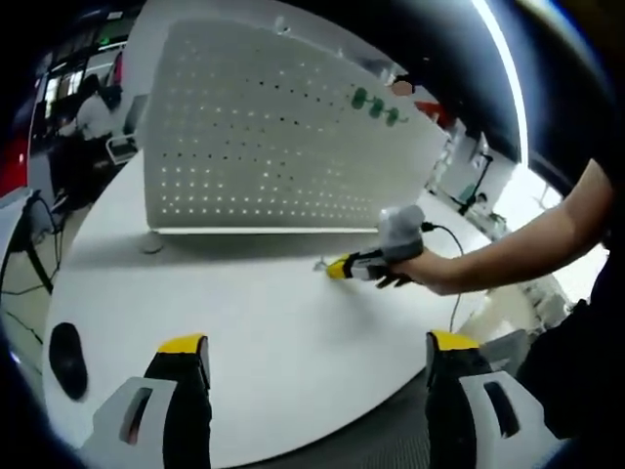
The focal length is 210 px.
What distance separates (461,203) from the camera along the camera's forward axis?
184.0 centimetres

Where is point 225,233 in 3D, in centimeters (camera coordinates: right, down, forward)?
(-18.0, -1.2, 38.5)

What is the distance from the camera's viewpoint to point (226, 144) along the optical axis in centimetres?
28.0

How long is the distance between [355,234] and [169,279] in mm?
460

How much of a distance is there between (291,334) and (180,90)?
1.261 ft

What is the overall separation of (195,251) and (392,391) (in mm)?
386

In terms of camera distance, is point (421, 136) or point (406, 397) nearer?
point (406, 397)

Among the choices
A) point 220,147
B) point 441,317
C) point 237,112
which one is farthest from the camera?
point 441,317

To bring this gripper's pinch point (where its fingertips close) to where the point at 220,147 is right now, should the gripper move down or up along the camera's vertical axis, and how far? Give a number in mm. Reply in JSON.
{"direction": "up", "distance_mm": 195}

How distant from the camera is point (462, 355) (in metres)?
0.069

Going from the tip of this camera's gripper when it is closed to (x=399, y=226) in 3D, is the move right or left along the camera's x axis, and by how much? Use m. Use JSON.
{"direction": "right", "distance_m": 0.117}

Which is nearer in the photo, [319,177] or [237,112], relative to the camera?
[237,112]

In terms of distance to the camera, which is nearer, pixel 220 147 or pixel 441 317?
pixel 220 147

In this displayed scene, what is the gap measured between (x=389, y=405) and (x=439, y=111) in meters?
4.821

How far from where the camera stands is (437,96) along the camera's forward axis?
2968mm

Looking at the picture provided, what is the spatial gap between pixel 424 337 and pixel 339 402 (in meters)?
0.219

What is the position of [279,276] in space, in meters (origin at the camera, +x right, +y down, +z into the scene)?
(-0.061, 0.063, 0.347)

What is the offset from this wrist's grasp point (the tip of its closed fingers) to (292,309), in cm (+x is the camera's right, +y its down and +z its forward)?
(-3.3, 5.5, 17.6)

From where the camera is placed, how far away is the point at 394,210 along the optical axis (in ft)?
0.900

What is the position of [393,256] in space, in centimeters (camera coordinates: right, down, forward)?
(11.3, 2.5, 28.9)

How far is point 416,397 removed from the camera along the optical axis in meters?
0.218

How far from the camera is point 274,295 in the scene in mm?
309

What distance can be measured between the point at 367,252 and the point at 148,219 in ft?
1.329

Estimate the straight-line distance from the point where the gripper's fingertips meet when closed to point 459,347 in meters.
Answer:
0.090

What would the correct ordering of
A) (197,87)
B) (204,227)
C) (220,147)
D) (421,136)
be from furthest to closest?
1. (421,136)
2. (204,227)
3. (220,147)
4. (197,87)

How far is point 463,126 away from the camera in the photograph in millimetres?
3492

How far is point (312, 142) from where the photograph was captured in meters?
0.347
